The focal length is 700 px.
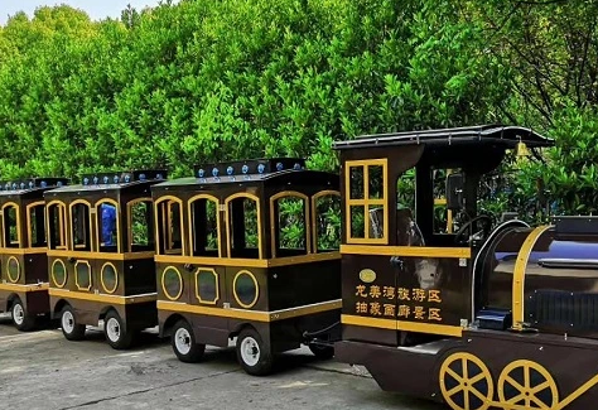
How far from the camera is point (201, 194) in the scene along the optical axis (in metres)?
8.19

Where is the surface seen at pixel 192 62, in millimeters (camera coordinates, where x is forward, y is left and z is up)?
(14234, 2088, 2827)

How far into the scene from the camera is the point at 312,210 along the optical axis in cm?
801

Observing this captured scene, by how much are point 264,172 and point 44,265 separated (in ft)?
17.8

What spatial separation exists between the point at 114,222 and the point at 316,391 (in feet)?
15.5

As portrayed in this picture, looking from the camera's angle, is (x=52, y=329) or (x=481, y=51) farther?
(x=52, y=329)

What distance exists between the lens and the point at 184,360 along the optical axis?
851 centimetres

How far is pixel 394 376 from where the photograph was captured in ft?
19.7

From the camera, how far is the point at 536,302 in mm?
5234

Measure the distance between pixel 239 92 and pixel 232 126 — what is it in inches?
33.6

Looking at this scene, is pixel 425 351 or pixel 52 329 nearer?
pixel 425 351

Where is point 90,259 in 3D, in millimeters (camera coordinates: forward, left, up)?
(9926, 2843, -751)

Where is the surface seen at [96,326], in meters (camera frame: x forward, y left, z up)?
(10.13, 2.82, -1.71)

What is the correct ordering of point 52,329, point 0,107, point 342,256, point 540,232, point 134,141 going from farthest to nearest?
1. point 0,107
2. point 134,141
3. point 52,329
4. point 342,256
5. point 540,232

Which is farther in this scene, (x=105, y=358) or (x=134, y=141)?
(x=134, y=141)

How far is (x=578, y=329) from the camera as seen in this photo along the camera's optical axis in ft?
16.4

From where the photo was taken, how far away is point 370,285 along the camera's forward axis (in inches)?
251

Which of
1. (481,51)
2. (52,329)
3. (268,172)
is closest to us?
(268,172)

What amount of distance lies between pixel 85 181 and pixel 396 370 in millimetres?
6422

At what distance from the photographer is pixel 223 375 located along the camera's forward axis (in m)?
7.73

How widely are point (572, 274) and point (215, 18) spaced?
10.7m

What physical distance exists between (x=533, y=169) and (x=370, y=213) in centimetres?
281

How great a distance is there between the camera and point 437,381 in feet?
18.5
